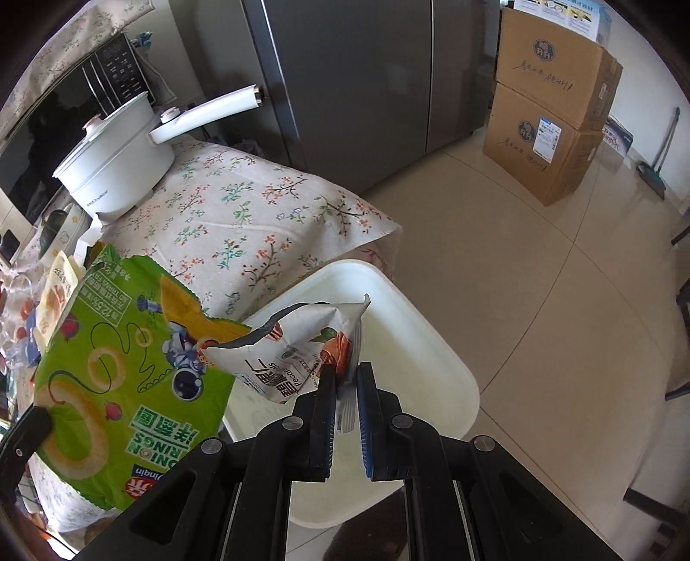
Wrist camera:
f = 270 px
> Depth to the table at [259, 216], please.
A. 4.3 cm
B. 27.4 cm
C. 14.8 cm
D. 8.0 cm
B
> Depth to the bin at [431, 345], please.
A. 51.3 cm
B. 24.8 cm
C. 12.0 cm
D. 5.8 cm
B
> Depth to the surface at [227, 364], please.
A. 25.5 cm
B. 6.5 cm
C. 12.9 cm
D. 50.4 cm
C
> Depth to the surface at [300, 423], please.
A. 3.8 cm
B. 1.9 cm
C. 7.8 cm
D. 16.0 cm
C
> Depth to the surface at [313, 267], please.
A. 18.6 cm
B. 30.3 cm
B
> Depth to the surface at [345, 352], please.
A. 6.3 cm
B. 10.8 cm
B
